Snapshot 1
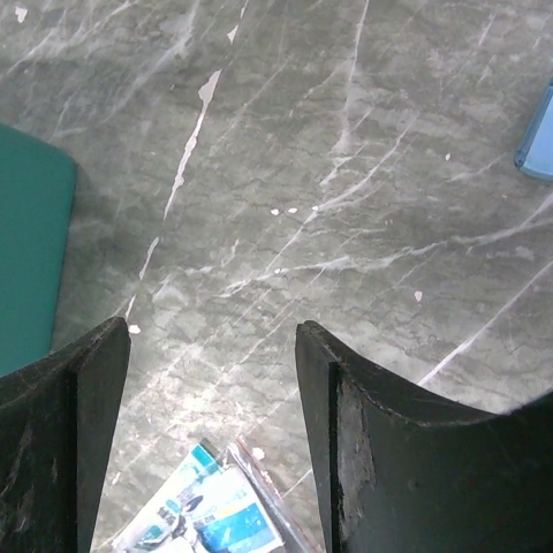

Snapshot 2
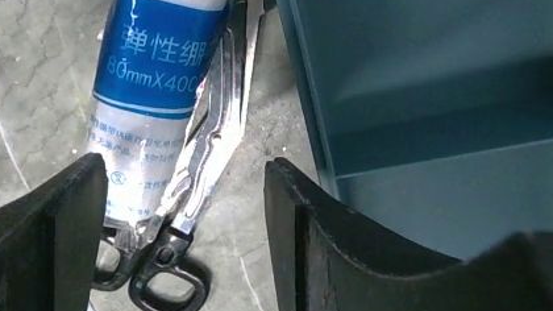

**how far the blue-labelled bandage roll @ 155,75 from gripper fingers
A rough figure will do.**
28 millimetres

